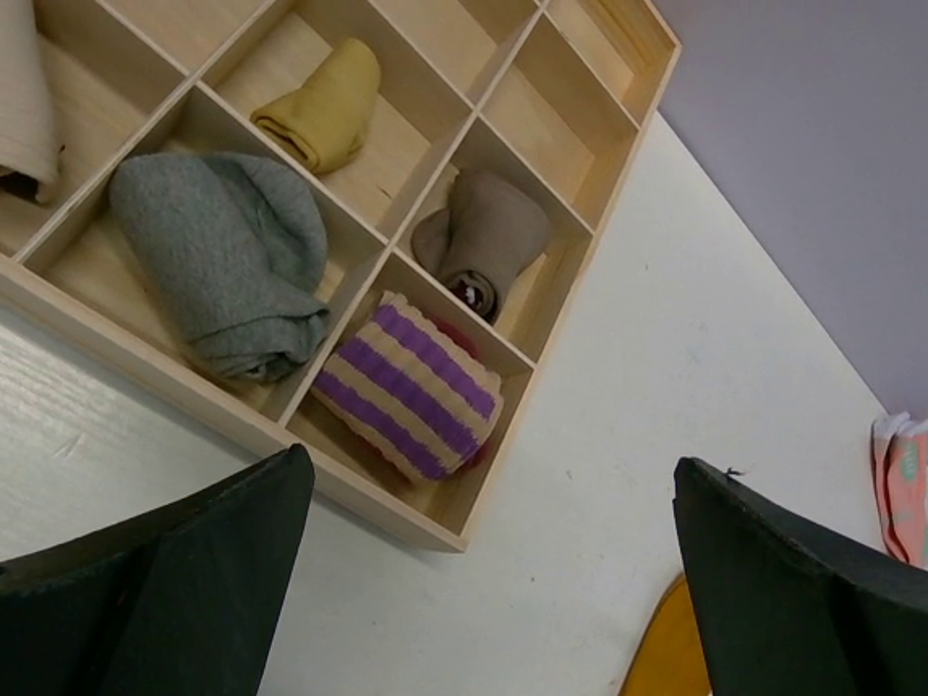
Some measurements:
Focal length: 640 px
[request] Current distance from fingertips to the wooden tray @ x=425, y=518? Reply in plain English.
[reply] Looks like 17.0cm.
